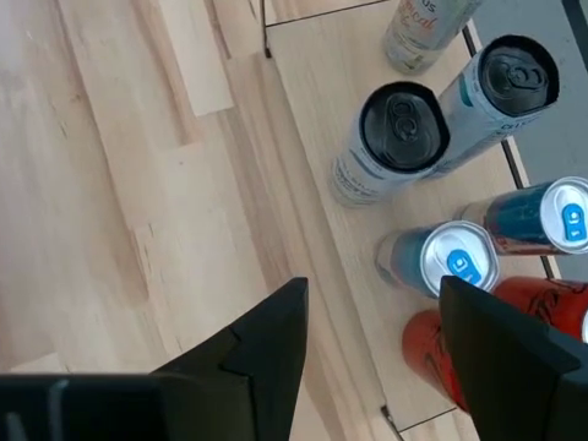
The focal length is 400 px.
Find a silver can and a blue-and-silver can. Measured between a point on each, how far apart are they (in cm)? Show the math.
Silver can: pixel (426, 252), depth: about 25.0 cm
Blue-and-silver can: pixel (544, 219), depth: about 26.4 cm
Difference across the image: about 8.4 cm
Depth difference = 26.4 - 25.0 = 1.4 cm
Distance = sqrt(difference across the image^2 + depth difference^2) = sqrt(8.4^2 + 1.4^2) = 8.5 cm
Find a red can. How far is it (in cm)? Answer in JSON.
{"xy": [426, 355], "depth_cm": 30.6}
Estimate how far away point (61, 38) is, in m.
0.40
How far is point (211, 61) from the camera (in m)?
0.41
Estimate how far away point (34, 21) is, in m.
0.39
